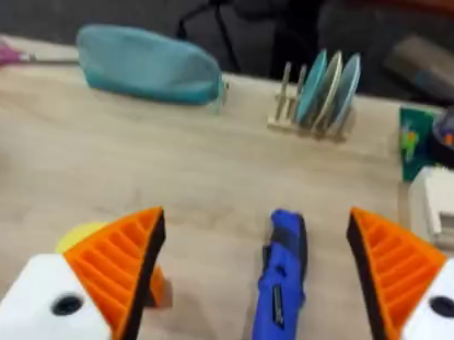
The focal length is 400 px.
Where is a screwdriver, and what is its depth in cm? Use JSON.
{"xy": [280, 283], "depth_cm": 45.0}
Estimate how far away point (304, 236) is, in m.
0.500
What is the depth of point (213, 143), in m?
0.617
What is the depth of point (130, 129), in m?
0.627
